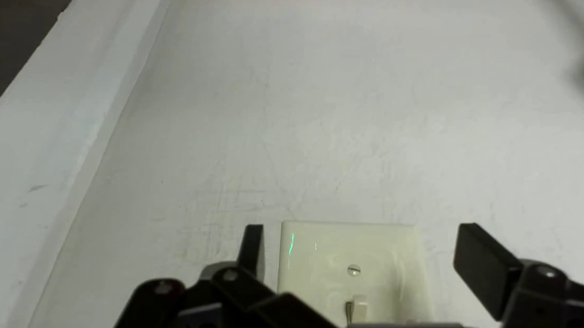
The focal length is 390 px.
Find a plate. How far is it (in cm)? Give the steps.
Position in the image: (338, 252)
Opposite edges: (278, 272), (427, 277)
Apparent span = √((427 − 278)² + (277 − 272)²) = 149 px
True span ≈ 7.9 cm
Distance from the camera = focal length × true span ÷ apparent span = 390 × 7.9 ÷ 149 = 20.7 cm
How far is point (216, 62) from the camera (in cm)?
32.0
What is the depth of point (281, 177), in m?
0.247
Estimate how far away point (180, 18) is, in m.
0.360
